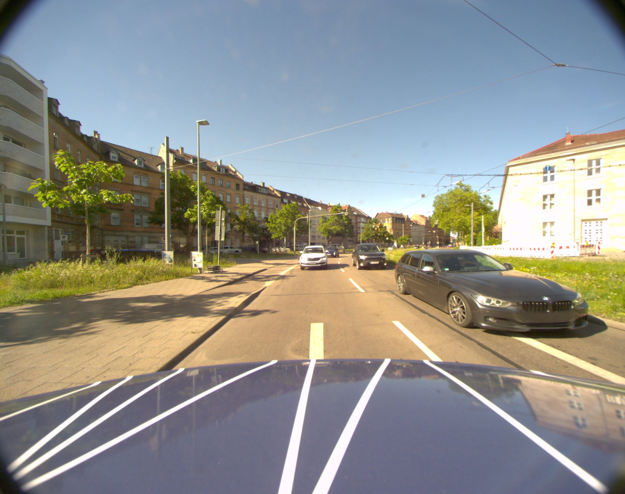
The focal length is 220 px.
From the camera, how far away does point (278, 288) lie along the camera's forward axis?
918 centimetres

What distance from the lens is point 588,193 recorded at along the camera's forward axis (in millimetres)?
27123

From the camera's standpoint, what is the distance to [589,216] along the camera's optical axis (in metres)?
26.0

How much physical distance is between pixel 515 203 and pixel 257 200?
186 feet

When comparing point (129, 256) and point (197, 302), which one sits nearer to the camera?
point (197, 302)

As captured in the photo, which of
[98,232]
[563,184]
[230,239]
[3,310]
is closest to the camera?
[3,310]

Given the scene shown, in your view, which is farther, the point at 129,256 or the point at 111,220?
the point at 111,220

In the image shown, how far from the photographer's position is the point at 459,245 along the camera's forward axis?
2326 inches

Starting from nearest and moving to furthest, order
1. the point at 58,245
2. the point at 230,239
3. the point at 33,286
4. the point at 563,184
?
the point at 33,286
the point at 58,245
the point at 563,184
the point at 230,239

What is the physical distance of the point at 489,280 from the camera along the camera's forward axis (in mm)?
4389

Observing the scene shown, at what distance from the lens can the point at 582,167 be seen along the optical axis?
86.2 feet

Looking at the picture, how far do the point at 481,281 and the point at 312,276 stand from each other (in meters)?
8.81

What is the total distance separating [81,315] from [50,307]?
1.40 metres

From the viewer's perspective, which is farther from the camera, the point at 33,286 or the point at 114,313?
the point at 33,286

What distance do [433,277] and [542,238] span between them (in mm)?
35785

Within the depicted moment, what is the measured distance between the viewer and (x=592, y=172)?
25.9 m

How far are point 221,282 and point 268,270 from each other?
20.1 feet

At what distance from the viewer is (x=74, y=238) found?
92.2 feet

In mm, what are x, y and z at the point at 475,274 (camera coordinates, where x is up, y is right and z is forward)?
(-646, 4151, 5648)

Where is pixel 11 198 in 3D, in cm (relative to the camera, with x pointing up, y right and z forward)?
(529, -3147, 2284)

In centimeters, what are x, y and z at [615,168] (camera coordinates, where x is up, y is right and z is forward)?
(917, 3404, 2473)

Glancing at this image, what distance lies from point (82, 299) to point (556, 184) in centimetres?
4405

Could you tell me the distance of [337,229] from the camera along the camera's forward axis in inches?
2263
